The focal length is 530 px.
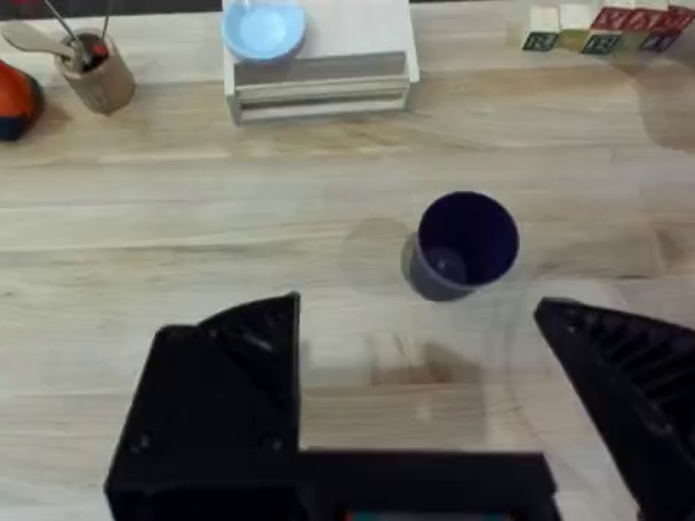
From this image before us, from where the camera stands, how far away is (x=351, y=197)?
52.5cm

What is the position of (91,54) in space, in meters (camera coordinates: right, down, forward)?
(-0.245, -0.198, 0.488)

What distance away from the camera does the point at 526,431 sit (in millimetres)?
471

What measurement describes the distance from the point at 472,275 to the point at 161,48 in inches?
15.99

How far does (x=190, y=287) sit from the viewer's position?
49.0 cm

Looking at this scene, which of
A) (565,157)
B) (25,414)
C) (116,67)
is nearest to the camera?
(25,414)

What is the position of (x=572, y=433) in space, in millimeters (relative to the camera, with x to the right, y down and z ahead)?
(194, 150, 474)

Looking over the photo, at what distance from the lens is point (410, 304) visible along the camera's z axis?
49.7cm

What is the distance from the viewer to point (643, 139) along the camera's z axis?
1.832ft

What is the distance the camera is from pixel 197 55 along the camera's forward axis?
562mm

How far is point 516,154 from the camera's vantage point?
54.7 cm

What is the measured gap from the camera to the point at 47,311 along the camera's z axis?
1.560 ft

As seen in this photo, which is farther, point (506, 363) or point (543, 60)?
point (543, 60)

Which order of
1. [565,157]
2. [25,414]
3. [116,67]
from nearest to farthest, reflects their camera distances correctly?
[25,414] < [116,67] < [565,157]

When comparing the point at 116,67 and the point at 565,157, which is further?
the point at 565,157

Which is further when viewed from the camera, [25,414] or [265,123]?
[265,123]

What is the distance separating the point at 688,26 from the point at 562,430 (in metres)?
0.453

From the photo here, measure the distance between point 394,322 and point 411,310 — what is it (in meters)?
0.020

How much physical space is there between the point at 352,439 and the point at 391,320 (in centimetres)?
11.1

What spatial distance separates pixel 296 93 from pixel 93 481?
400 millimetres

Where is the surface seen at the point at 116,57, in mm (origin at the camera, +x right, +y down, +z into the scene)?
(-225, -198, 499)

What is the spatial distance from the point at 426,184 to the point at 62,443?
41.4cm

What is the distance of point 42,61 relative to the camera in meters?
0.551
